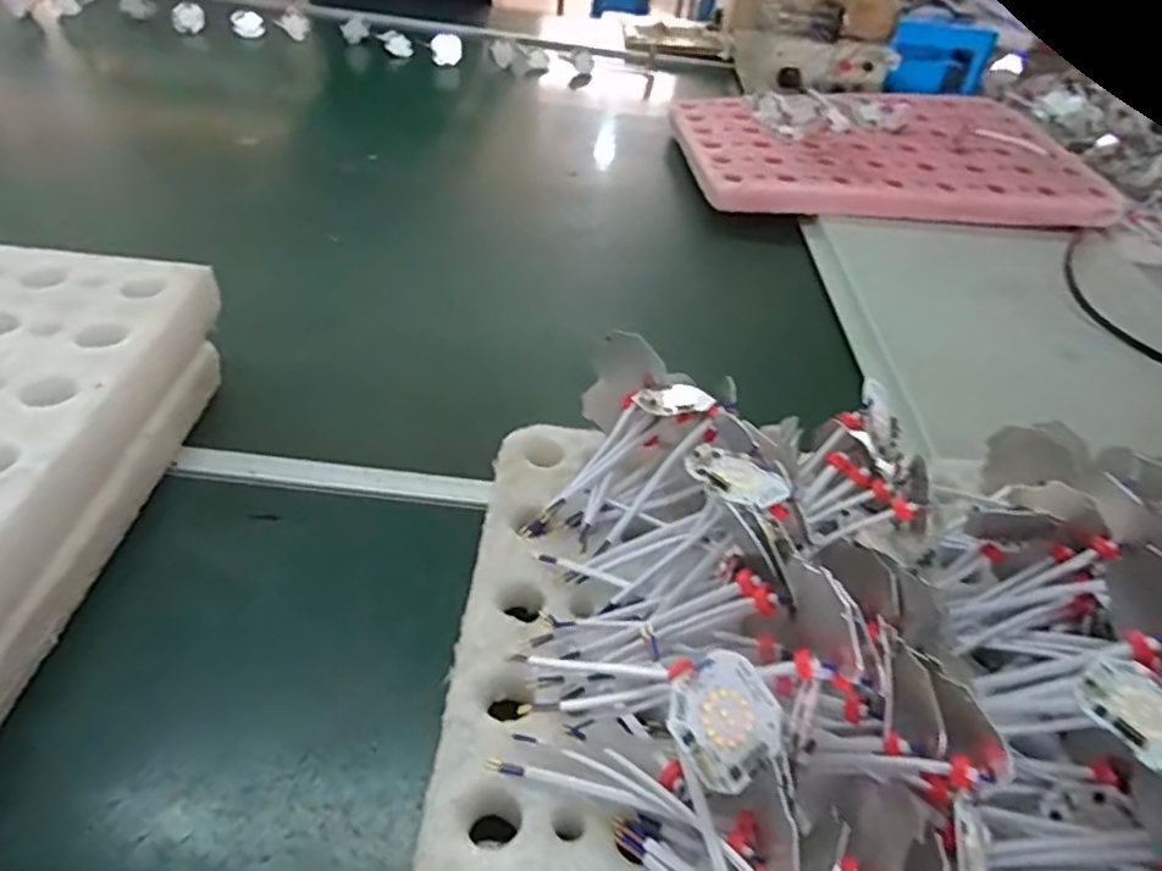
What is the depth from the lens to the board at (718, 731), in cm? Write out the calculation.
Edge pixels: (676, 680), (747, 787)
Real span parallel to the image plane ≈ 5.3 cm
Apparent span = sqrt((747 - 676)^2 + (787 - 680)^2) = 128 px
Focal length ≈ 730 px
Distance = focal length * real span / apparent span = 730 * 5.3 / 128 = 30.2 cm
